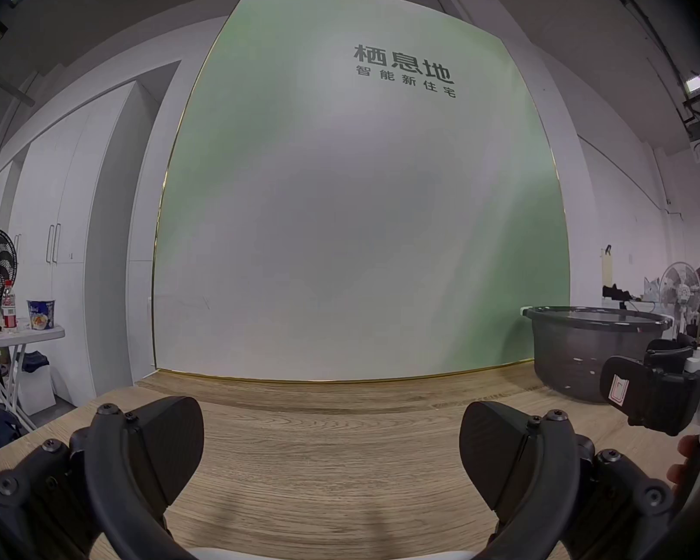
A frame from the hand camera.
Q: Give me the depth of the point at x=290, y=194. Report lengths in inches.
A: 18.1 inches.
Q: Can you see whether the point at x=229, y=403 or the point at x=136, y=213 is farther from the camera?
A: The point at x=136, y=213.
Q: Which one is more in the foreground, the point at x=407, y=83 or the point at x=220, y=421?
A: The point at x=220, y=421.
Q: the point at x=299, y=421 further than 23 inches from cam
(yes/no)
A: No.
Q: I need to know: is the point at x=463, y=347 over 12 inches from the camera? (yes/no)
A: Yes.
Q: Compute the norm of the vector from the point at x=407, y=83 to the point at x=290, y=194. Report lengths in inches.
A: 18.3 inches.
